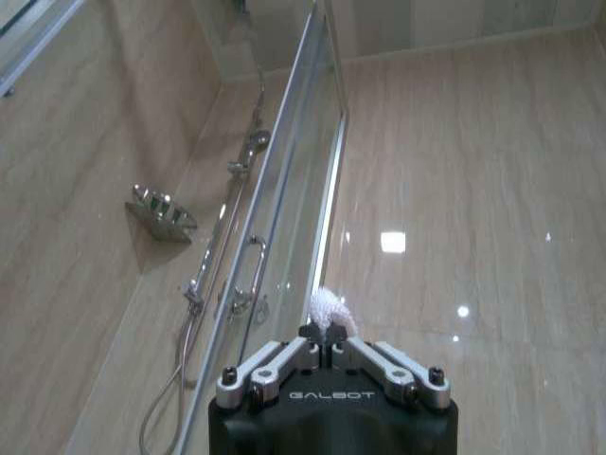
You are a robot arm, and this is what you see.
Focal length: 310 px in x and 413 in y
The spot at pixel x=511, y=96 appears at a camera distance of 133.2 cm.
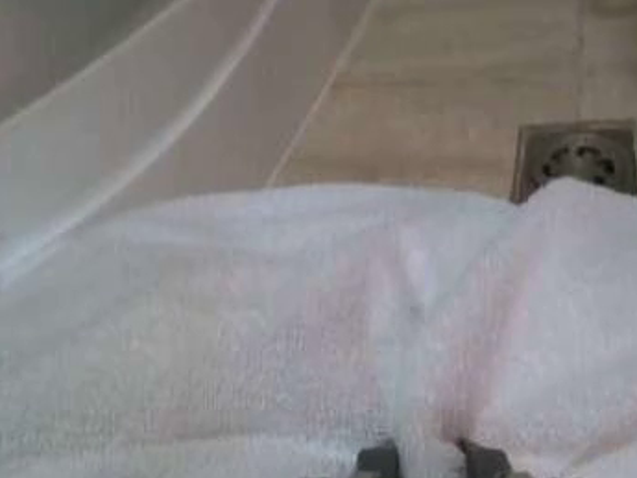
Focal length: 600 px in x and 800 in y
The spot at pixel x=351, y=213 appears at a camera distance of 33.6 cm.
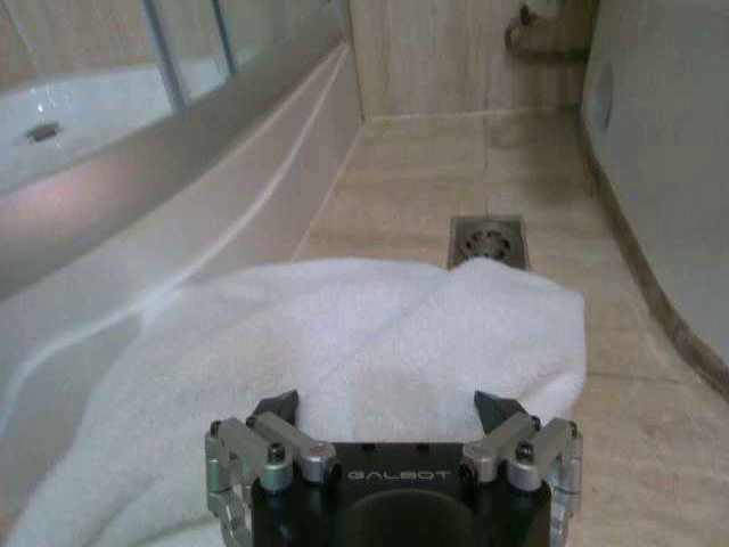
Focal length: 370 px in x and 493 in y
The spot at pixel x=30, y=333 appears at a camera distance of 31.8 cm.
